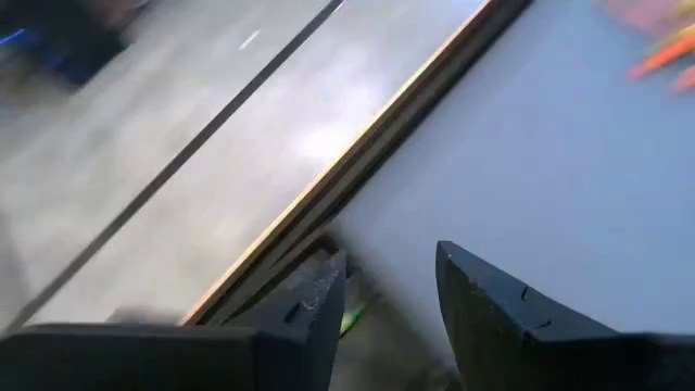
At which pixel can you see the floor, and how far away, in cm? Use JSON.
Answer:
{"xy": [315, 141], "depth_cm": 136.5}

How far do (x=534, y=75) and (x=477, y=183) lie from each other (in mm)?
96

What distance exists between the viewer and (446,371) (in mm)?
189

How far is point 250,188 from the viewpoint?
1.365m

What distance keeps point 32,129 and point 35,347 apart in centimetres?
274.1

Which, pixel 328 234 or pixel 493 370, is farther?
pixel 328 234

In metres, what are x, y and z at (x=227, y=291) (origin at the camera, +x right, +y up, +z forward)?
(-0.077, -0.058, 0.219)

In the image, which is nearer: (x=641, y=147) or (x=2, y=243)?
(x=641, y=147)

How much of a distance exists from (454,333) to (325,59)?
5.263 ft

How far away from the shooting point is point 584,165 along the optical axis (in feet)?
0.714

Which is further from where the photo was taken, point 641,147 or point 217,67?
point 217,67

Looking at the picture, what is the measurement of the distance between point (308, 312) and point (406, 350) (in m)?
0.154

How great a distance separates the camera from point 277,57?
5.424ft

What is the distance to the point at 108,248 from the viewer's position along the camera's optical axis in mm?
1457

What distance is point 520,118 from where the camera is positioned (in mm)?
243

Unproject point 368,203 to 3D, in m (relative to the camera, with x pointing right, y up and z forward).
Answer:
(0.013, -0.003, 0.249)

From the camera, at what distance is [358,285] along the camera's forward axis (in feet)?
0.729

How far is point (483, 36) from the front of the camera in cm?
27.1
